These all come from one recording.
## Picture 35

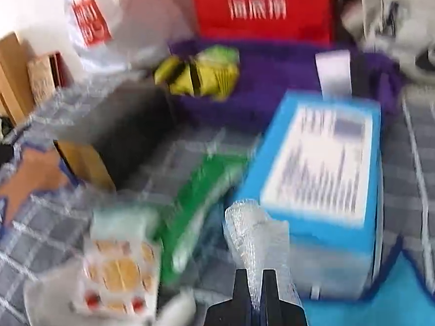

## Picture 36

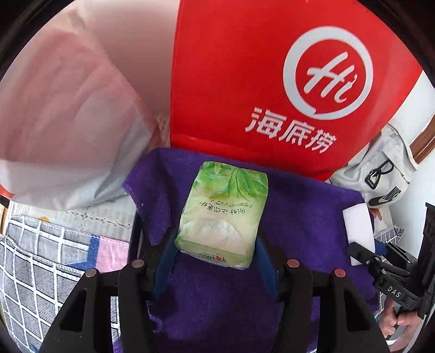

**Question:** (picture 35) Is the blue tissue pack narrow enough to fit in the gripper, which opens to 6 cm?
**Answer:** no

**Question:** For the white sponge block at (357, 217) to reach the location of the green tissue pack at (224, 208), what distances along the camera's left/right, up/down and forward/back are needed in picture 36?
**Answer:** 18.2 cm left, then 2.5 cm up, then 4.7 cm back

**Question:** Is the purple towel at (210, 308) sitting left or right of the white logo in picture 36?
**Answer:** left

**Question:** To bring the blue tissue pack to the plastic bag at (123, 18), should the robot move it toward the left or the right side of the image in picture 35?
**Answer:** left

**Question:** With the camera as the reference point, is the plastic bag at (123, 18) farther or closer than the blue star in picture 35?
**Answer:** farther

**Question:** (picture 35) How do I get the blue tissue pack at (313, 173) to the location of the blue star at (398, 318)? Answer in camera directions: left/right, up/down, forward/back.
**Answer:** 5.7 cm right, then 9.6 cm down, then 2.1 cm back

